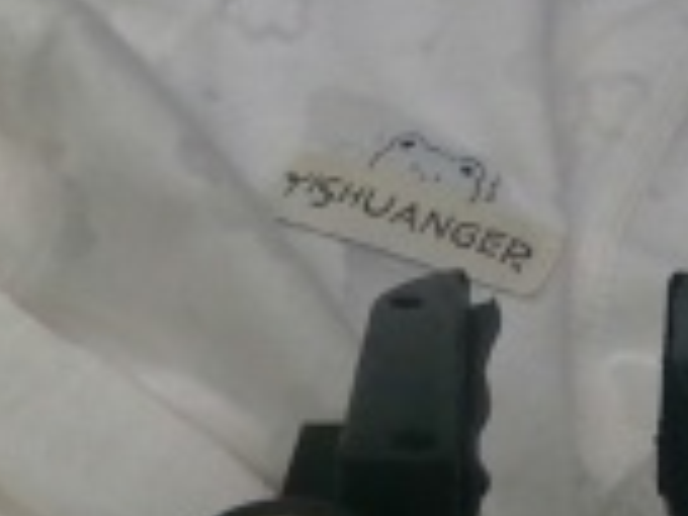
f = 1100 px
- please estimate depth for point <619, 462>
- 0.131m
- Determine whether point <361, 88> is positioned farther from the camera than point <427, 513>. Answer yes or no.
- yes
- How far does the camera sit from point <634, 220>?
- 0.164m
- What depth does the camera see point <528, 265> at?
- 0.155m
